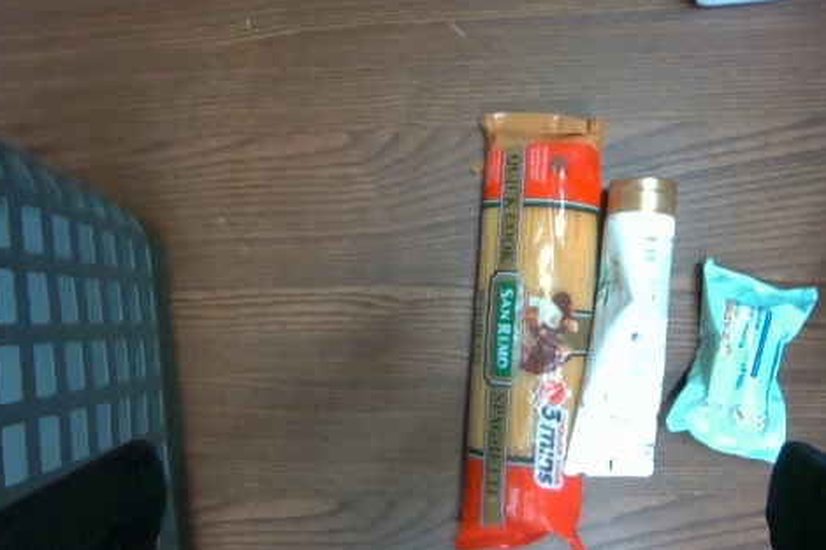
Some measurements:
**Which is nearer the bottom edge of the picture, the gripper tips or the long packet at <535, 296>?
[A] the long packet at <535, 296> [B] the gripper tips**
[B]

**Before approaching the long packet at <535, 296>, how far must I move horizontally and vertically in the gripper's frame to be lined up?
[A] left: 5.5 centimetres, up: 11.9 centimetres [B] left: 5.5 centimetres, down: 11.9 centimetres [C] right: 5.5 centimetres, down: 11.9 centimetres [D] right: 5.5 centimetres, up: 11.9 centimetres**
[C]

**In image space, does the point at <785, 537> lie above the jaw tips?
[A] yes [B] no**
[B]

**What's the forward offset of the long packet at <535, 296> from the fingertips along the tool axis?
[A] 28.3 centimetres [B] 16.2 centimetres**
[A]

